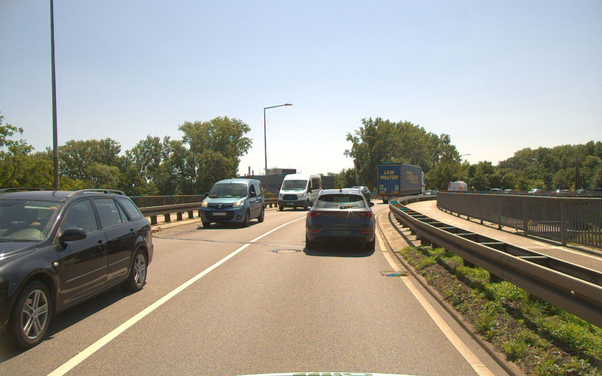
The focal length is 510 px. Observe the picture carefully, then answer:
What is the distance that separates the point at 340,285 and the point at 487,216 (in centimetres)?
1070

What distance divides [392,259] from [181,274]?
4458 millimetres

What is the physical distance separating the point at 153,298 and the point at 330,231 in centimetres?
498

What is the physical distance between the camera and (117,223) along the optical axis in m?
6.85

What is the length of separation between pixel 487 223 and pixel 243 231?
8475 millimetres

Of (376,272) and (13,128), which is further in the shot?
(13,128)

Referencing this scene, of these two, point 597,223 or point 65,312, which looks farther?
point 597,223

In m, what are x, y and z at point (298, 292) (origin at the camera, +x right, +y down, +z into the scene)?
(-0.10, 1.52, 7.50)

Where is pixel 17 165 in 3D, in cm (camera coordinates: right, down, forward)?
(-1184, -74, 2081)

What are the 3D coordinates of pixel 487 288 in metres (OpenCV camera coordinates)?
(2.30, 1.25, 6.43)

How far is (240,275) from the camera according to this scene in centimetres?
895

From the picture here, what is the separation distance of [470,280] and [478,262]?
36cm

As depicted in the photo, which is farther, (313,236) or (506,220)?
(506,220)

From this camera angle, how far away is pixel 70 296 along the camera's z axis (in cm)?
545

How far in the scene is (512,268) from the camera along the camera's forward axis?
5.68m

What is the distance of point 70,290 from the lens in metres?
5.42

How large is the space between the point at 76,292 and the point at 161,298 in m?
1.60

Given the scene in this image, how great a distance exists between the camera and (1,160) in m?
17.9

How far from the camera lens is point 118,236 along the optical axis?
6749 mm

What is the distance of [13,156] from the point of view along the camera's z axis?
17.4 metres

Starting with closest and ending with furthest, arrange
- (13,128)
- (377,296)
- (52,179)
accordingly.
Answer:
(377,296) < (13,128) < (52,179)

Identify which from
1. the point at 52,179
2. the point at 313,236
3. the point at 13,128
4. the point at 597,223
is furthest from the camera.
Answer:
the point at 52,179

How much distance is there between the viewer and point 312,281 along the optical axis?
835 centimetres
